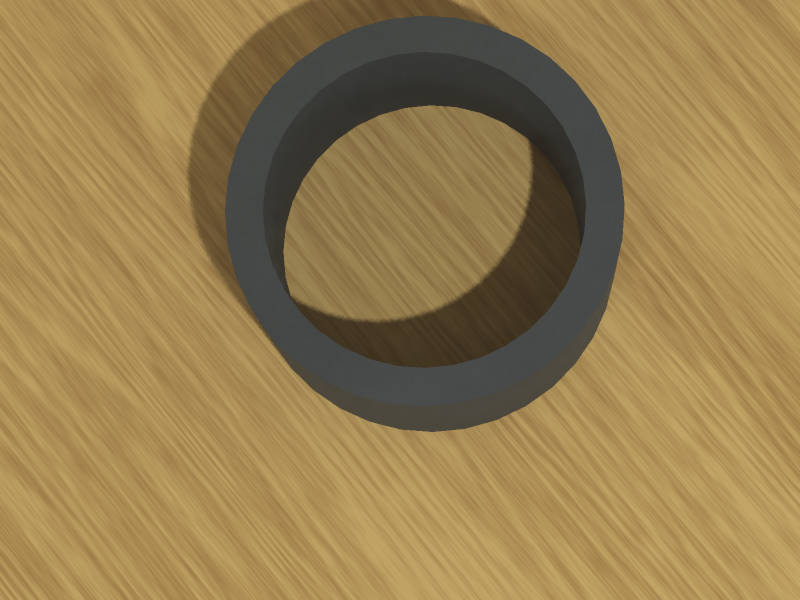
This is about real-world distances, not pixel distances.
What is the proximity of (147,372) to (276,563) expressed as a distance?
0.06 m

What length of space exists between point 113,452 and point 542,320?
12.1 cm

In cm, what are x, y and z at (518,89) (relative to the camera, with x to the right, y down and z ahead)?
(2.8, -5.1, 54.4)

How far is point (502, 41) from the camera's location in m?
0.54

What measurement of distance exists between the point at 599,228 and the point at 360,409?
0.245ft

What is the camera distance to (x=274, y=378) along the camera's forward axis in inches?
22.66

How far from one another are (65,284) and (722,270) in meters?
0.17

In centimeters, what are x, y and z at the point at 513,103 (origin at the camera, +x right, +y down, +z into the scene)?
(2.8, -4.8, 56.0)

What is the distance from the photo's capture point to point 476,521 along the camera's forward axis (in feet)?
1.86

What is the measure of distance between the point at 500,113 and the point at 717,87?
0.06 metres

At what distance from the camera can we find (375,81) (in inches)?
21.91

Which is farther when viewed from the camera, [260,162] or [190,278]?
[190,278]

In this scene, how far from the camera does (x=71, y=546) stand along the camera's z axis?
1.872 ft

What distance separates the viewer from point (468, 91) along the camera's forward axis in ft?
1.86

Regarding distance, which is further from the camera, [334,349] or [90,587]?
[90,587]

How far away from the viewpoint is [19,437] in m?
0.58

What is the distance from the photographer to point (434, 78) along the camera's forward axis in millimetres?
561

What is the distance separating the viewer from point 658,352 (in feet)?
1.88

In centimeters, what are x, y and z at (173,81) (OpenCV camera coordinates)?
(-5.9, -5.7, 59.1)

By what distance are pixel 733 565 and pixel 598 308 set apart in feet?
0.26
